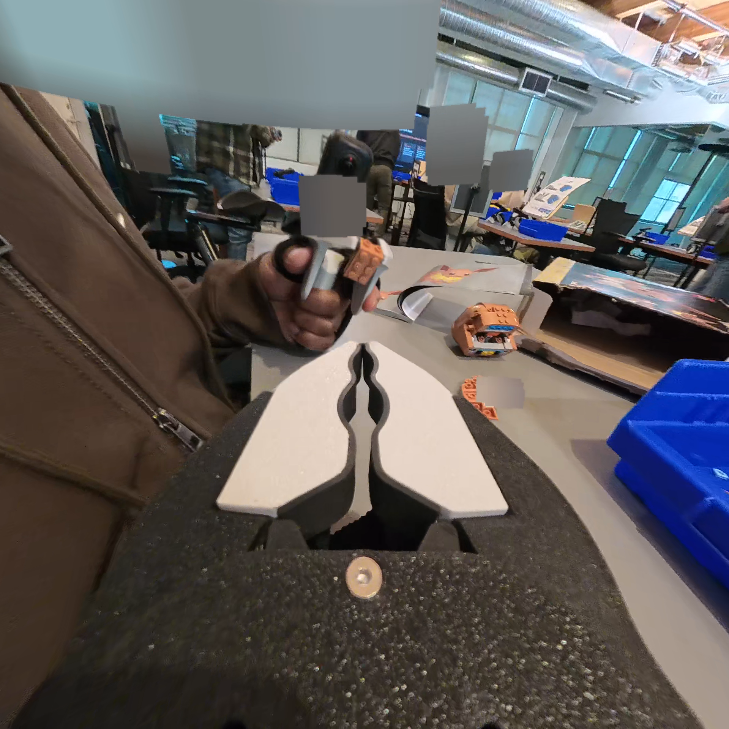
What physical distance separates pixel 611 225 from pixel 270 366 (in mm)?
4716

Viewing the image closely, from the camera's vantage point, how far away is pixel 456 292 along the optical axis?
582 mm

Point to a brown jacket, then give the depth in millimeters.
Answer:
(79, 315), 145 millimeters

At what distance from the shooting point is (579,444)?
27.4 cm

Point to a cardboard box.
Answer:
(631, 311)

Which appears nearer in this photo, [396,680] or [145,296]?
[396,680]

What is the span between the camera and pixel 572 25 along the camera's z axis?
394.5 centimetres

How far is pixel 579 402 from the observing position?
0.33m

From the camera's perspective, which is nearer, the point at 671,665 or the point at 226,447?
the point at 226,447

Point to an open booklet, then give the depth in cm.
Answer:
(453,284), 39.5 cm

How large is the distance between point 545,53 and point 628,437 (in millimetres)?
6656

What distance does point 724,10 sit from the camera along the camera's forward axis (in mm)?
3528

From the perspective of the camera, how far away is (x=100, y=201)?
182mm

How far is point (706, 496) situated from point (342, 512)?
234 millimetres

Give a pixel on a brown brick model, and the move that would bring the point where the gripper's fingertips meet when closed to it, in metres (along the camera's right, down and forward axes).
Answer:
(485, 331), offset (0.140, -0.029, 0.209)

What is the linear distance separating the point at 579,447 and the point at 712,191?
7576 mm

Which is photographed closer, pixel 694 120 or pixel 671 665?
pixel 671 665

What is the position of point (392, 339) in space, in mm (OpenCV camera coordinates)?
(35, -32, 386)

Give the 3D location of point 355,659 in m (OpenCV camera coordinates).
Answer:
(-0.001, 0.040, 0.042)

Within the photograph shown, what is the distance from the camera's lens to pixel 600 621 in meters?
0.05

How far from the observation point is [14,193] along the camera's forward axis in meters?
0.14
